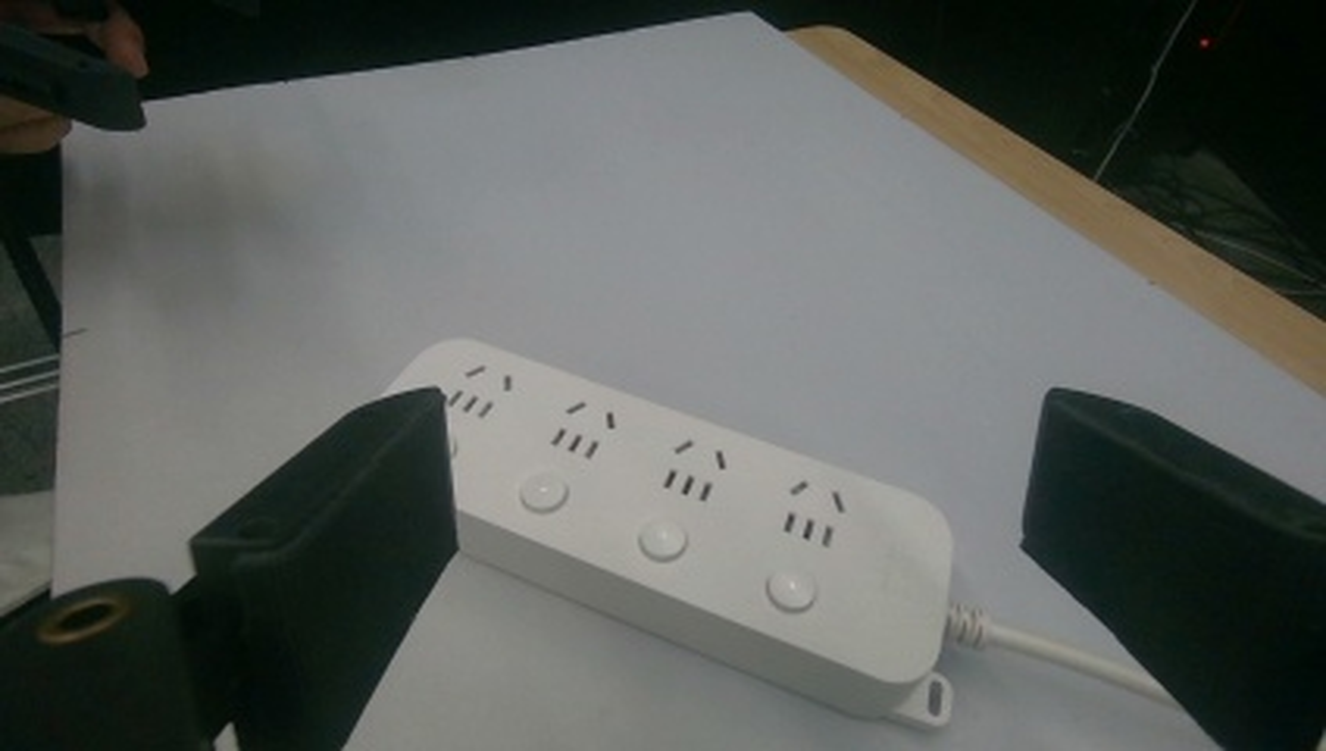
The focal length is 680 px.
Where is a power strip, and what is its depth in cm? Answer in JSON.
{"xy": [770, 558], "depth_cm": 21.5}
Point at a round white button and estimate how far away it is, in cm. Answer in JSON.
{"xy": [661, 533], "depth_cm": 21.7}
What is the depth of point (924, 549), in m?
0.220
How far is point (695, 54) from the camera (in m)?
0.545
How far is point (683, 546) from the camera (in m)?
0.214
